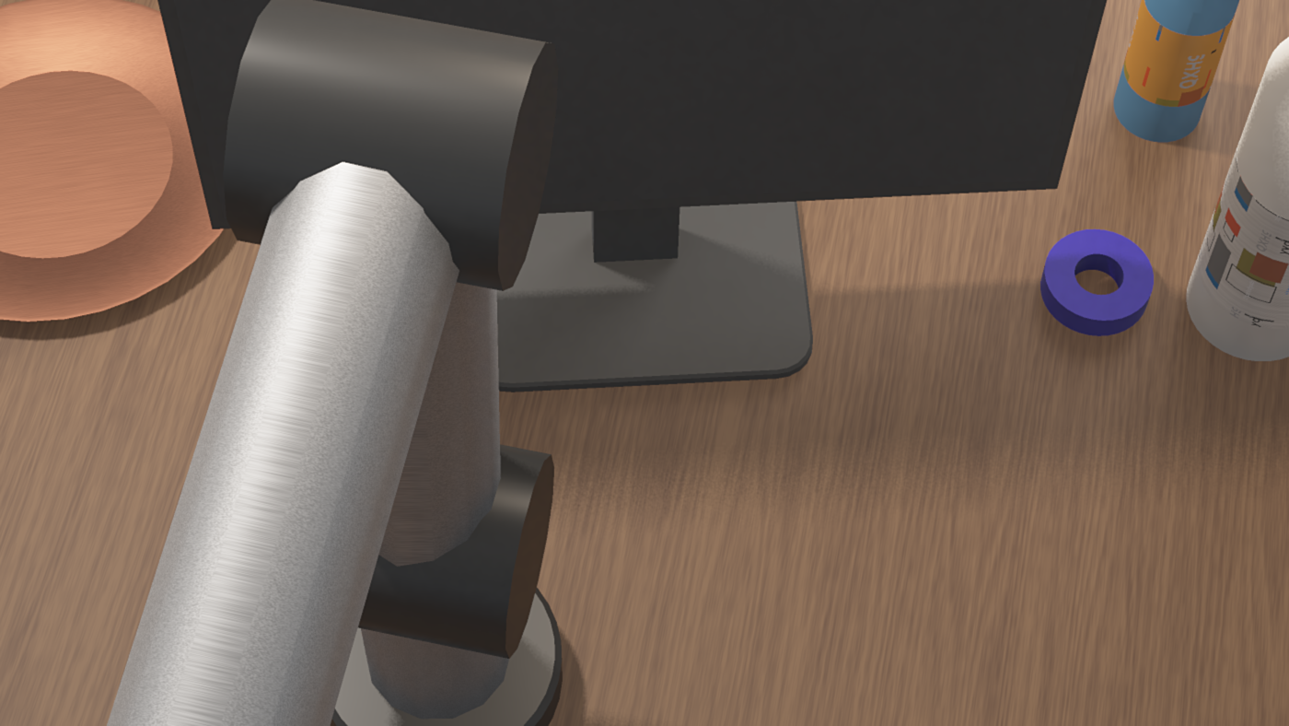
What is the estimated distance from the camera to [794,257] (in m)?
1.647

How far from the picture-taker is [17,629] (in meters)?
1.513

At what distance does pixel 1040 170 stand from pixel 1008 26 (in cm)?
15.1

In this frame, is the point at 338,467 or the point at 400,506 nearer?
the point at 338,467

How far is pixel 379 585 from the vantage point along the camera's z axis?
1.295 m

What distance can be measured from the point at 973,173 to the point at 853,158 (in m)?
0.080

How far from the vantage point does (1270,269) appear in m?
1.536

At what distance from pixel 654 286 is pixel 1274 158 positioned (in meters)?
0.405

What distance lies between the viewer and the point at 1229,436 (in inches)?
62.71

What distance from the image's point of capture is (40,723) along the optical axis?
1.482 m

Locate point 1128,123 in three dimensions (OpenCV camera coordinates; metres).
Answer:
(0.329, -0.162, 1.711)

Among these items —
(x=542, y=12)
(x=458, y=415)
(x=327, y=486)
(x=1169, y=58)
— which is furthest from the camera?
(x=1169, y=58)

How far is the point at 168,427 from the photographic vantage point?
1587 millimetres

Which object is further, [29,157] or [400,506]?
[29,157]

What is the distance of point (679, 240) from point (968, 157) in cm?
20.9

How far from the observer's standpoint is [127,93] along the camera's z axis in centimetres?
171.7

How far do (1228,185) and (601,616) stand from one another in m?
0.463

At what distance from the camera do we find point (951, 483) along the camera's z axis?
1.573 metres

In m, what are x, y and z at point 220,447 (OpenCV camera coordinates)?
(-0.169, 0.034, 1.001)

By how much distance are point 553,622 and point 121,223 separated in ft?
1.379

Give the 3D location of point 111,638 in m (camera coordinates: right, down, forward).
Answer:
(-0.320, 0.165, 1.511)

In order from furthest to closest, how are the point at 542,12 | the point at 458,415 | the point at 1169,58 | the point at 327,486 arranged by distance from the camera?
the point at 1169,58 > the point at 542,12 > the point at 458,415 > the point at 327,486

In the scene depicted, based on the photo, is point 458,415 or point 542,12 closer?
point 458,415
